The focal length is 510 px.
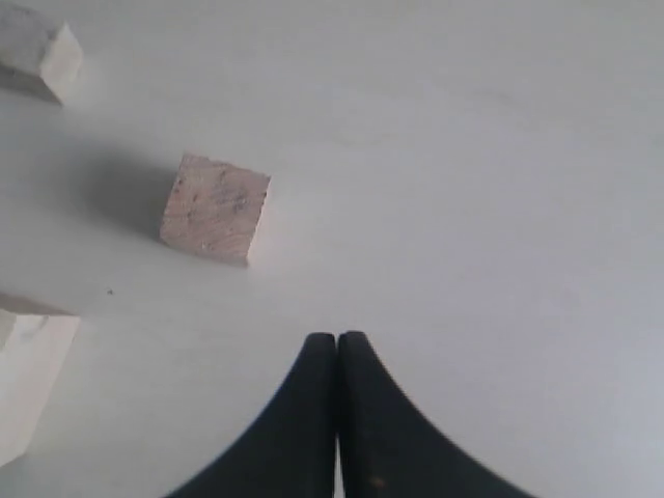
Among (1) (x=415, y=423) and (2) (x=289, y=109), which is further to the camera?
(2) (x=289, y=109)

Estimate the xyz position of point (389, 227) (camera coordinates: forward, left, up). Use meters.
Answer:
(0.335, -0.039, 0.001)

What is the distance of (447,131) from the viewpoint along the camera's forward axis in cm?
35.5

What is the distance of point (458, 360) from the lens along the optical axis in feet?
1.059

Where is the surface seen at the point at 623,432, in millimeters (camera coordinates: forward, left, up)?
(325, -184, -128)

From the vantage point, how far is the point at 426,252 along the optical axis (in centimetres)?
33.5

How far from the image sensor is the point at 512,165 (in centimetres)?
35.4

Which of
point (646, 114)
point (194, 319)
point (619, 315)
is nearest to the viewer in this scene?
point (194, 319)

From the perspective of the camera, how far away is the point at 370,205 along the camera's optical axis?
1.105 ft

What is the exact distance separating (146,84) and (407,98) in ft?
0.573

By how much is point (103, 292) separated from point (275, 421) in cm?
25.9

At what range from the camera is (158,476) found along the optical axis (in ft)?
0.955

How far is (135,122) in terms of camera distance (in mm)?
330

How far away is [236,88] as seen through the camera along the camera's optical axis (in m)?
0.344

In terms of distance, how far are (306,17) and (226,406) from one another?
0.866 ft

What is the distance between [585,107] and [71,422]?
392 millimetres

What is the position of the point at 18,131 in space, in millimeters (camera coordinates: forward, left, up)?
(319, 193, 60)

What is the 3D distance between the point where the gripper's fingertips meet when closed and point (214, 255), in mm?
181

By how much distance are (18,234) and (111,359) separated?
0.306ft

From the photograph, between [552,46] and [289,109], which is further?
[552,46]

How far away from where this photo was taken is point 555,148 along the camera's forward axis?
0.361m

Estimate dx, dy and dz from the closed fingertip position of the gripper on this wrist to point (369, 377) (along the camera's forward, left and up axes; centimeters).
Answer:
(-2.6, -0.6, 0.6)

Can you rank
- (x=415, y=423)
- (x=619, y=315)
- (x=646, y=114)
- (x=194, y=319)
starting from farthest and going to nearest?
(x=646, y=114), (x=619, y=315), (x=194, y=319), (x=415, y=423)

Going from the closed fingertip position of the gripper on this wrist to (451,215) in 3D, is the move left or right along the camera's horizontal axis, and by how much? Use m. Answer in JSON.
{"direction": "right", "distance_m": 0.080}

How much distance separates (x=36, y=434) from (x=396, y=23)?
1.136ft

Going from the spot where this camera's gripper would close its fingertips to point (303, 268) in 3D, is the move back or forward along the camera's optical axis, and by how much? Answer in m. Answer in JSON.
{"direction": "forward", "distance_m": 0.203}
